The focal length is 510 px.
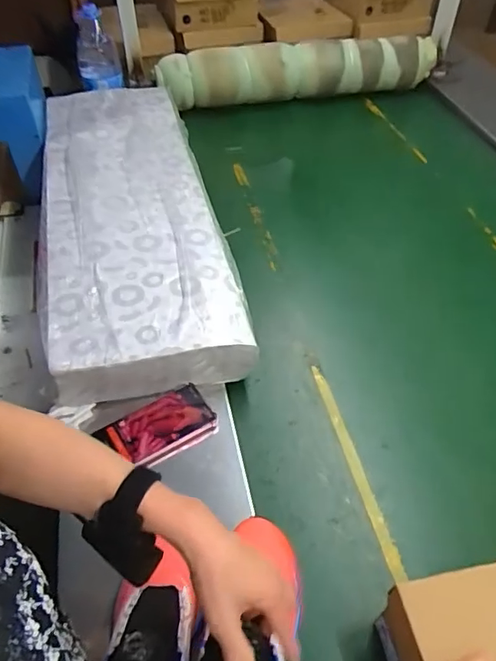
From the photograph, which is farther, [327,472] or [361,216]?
[361,216]

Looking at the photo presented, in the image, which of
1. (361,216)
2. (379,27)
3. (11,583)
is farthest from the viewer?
(379,27)

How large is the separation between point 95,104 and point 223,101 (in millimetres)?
434

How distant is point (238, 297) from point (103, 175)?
0.411 m

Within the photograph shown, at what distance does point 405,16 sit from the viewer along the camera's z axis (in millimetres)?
1455

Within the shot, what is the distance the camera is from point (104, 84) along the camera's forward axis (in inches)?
48.29

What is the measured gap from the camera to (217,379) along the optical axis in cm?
76.0

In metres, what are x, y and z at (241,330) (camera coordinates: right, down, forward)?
(-0.009, -0.001, 0.745)

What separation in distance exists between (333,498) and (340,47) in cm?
121.0

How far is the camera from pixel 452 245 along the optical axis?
1053 millimetres

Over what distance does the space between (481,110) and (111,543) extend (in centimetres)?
158.3

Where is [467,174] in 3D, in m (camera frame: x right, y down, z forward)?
(0.517, -0.367, 1.204)

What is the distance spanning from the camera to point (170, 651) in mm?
442

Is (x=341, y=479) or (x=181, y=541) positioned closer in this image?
(x=181, y=541)

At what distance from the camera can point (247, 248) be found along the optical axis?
1026 mm

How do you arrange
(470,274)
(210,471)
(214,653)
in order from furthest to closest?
(470,274), (210,471), (214,653)

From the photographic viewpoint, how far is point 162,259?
2.697 ft

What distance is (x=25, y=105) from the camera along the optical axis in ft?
3.435

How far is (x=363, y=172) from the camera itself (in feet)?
4.013

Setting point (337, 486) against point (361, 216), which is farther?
point (361, 216)

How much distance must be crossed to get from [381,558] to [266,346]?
35.9cm

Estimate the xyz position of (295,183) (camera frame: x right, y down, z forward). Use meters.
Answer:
(0.109, -0.340, 1.186)

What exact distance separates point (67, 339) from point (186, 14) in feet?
3.492
